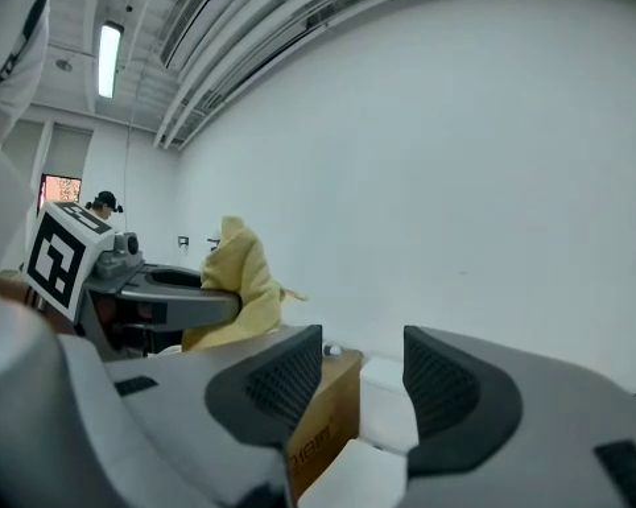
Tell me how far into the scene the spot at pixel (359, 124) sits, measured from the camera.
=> It's roughly 798mm from the lens.
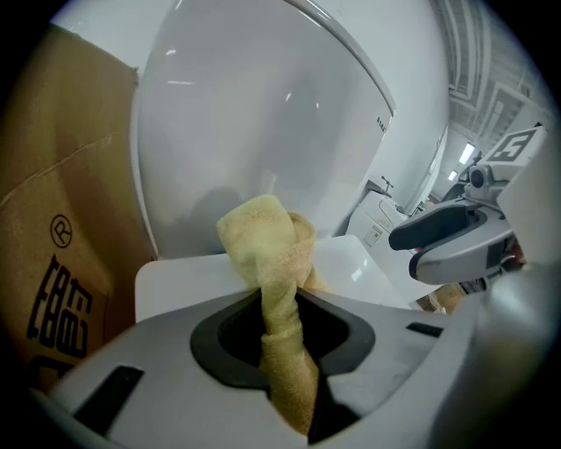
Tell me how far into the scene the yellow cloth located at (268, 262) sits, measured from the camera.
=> It's roughly 86mm from the lens.
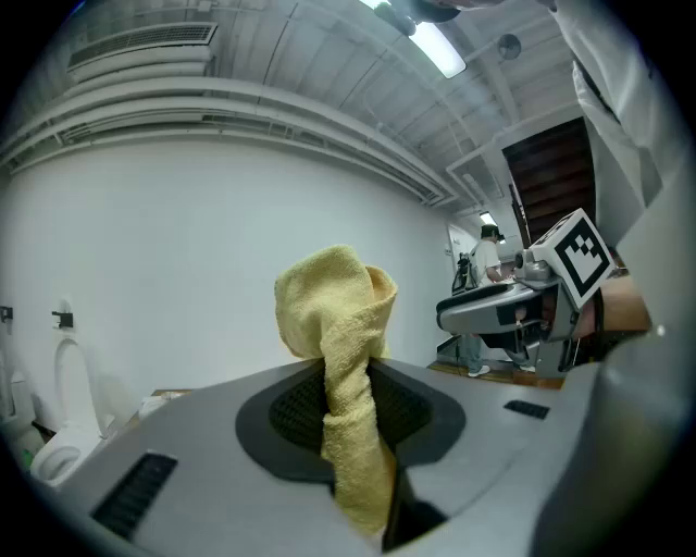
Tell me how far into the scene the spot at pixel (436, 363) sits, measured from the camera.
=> It's roughly 1853mm from the lens.
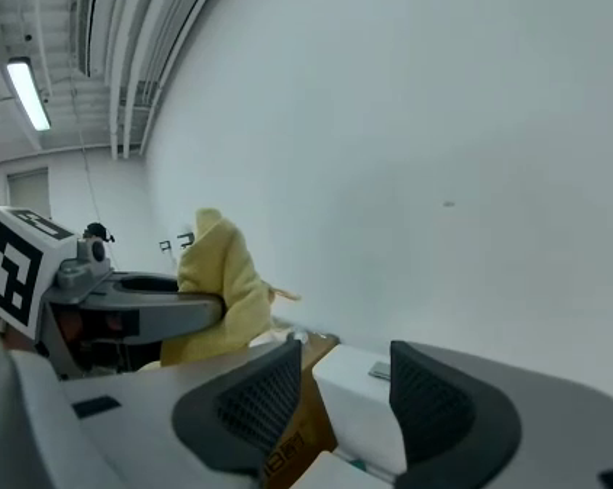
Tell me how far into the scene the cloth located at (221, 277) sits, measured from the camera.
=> It's roughly 171mm from the lens.
